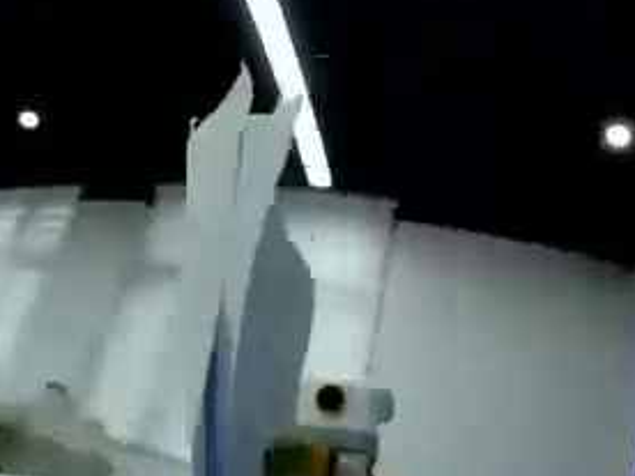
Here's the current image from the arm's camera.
Tell me the distance from the camera to point (x=70, y=224). (in m)
From the lens, point (x=70, y=224) is about 3.39 meters away.
Is distance camera to point (x=507, y=297) smaller than 6 meters? True or false?
True
Can you measure point (x=182, y=192) to point (x=337, y=369) (m)?
A straight line from point (x=182, y=192) to point (x=337, y=369) would be 1.70 meters long.
How far is point (x=139, y=277) from where the picture was taken (m)?
Measured from the camera, point (x=139, y=277) is 3.04 meters away.
How much distance separates the camera from point (x=182, y=192) (m)?
Along the camera's viewing axis, point (x=182, y=192) is 3.38 meters out.
Compute the depth of point (x=337, y=369) in camera coordinates. (in m)
The distance from the camera to point (x=337, y=369) is 2.56 meters.
Need the farther of point (x=297, y=470) and point (x=44, y=424) from the camera.
Between point (x=297, y=470) and point (x=44, y=424), the more distant from the lens is point (x=44, y=424).
